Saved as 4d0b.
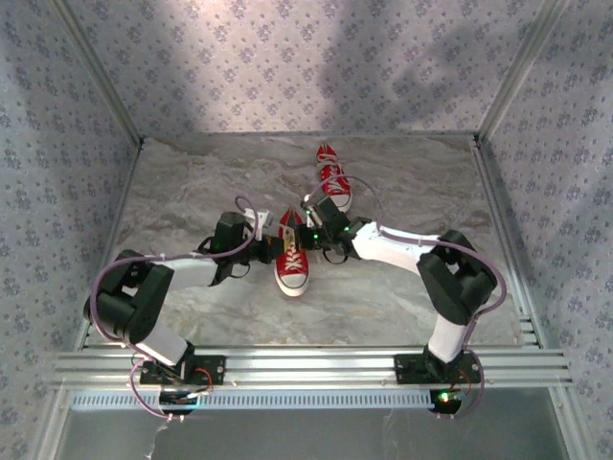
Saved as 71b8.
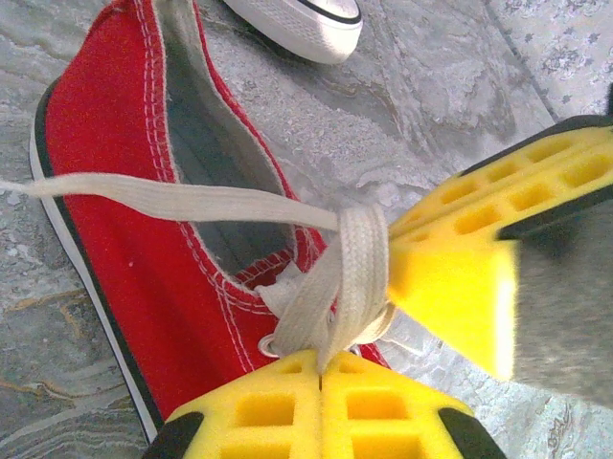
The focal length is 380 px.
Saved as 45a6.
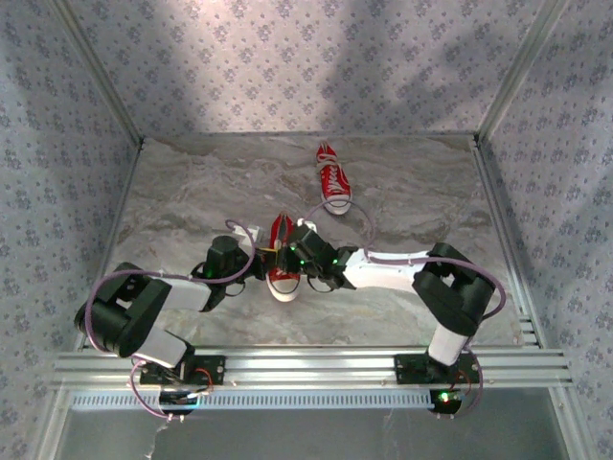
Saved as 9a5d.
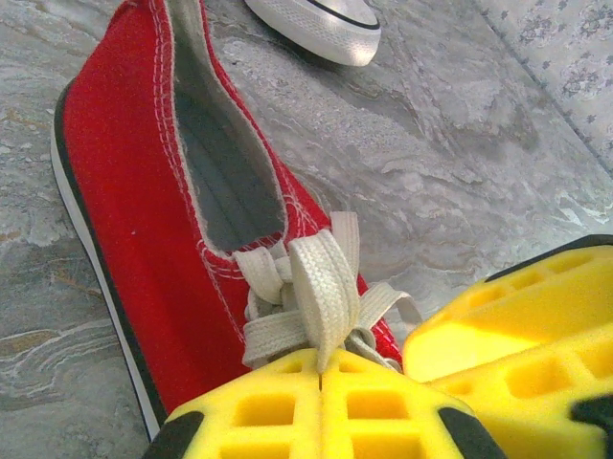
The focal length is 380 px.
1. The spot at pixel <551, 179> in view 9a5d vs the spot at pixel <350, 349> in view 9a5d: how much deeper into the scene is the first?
about 12.2 in
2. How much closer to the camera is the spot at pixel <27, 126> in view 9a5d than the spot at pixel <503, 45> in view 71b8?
15.6 in
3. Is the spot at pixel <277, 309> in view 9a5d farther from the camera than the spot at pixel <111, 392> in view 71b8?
nope
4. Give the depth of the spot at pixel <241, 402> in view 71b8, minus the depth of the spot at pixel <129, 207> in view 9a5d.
-1.5 in
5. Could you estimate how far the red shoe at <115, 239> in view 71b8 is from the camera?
about 4.3 in
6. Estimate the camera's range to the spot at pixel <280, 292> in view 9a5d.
about 3.6 in
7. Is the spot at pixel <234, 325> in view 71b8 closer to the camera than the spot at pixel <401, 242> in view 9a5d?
yep
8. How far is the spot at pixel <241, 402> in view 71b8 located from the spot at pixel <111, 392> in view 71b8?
about 3.0 in
